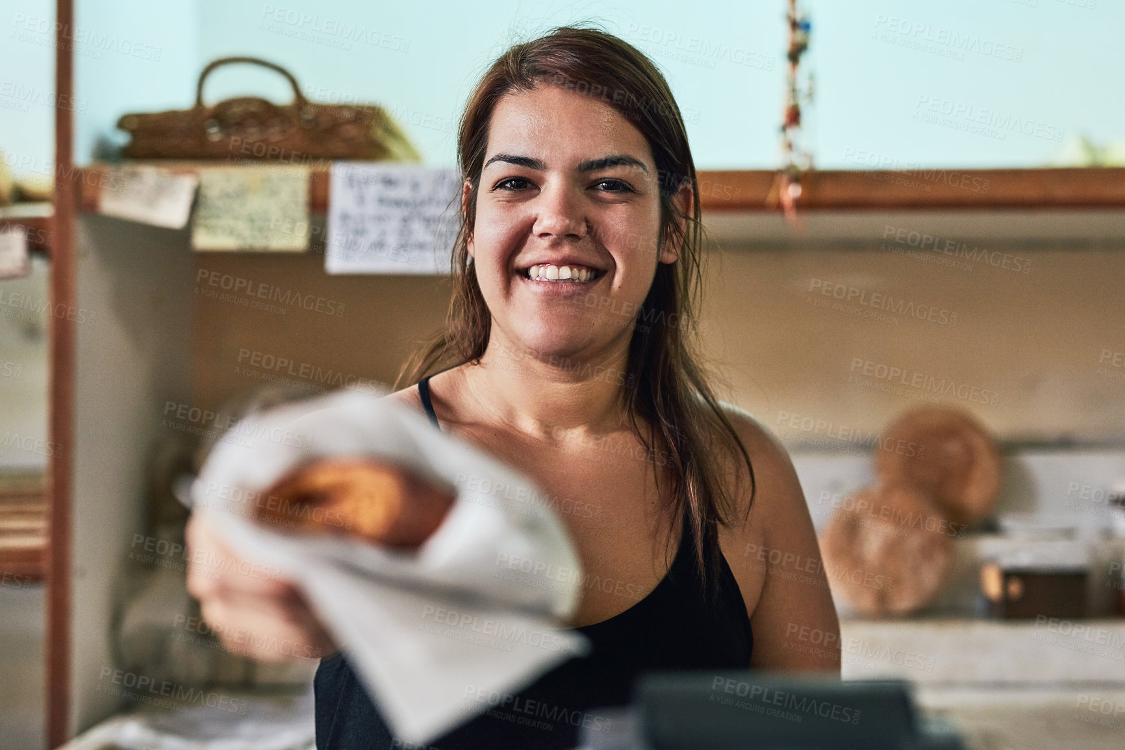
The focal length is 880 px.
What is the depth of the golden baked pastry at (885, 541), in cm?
128.2
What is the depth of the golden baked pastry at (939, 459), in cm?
135.8
